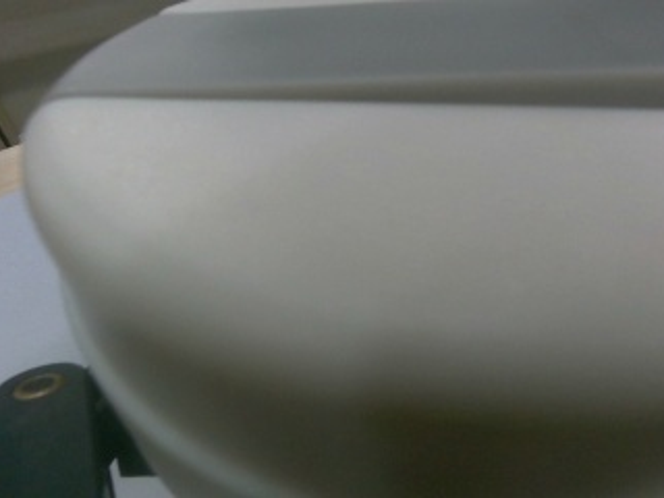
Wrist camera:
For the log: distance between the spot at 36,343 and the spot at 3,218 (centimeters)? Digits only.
9.0
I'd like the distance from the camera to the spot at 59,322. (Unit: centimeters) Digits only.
17.2
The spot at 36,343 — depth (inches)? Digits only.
6.5
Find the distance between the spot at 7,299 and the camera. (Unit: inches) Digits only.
7.2
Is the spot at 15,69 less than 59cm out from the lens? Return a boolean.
false
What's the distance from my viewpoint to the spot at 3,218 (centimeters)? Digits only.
22.1
